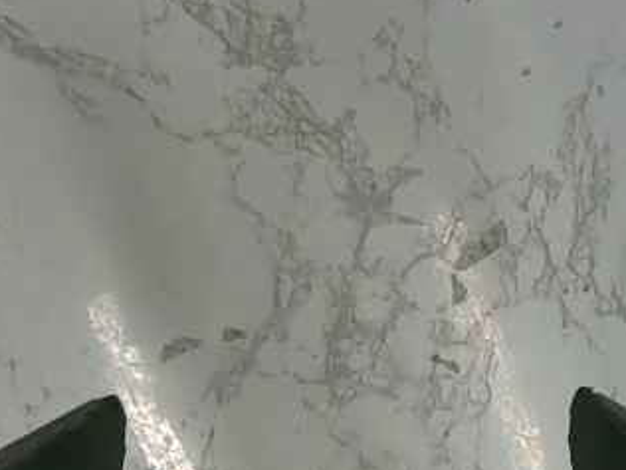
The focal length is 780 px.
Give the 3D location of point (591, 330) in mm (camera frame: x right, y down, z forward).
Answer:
(118, 40, 322)

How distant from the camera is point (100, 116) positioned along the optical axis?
291mm

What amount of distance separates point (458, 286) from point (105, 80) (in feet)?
0.510

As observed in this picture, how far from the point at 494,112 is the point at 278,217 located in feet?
0.313

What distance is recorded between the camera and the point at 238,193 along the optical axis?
0.980 feet

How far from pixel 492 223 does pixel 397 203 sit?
0.133 ft

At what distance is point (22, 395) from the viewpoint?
291 mm

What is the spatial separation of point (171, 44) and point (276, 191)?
0.213ft

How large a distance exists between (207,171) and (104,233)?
1.74 inches

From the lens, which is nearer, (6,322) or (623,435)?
(623,435)

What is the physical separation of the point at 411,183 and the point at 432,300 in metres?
0.048

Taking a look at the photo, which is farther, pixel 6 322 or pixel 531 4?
pixel 531 4

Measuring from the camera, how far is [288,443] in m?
0.306

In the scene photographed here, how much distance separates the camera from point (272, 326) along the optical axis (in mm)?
303

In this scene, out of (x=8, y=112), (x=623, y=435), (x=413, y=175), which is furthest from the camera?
(x=413, y=175)

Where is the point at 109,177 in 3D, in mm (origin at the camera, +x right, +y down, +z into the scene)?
(-74, -20, 292)

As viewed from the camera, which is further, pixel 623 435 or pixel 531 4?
pixel 531 4

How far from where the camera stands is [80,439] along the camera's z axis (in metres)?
0.123

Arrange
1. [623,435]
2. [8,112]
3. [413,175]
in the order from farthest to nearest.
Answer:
[413,175]
[8,112]
[623,435]

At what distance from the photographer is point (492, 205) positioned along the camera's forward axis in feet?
1.027

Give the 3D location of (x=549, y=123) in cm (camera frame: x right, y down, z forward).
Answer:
(9.6, -4.4, 31.5)

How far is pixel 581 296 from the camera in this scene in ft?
1.051

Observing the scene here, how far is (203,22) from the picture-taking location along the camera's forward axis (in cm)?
29.4
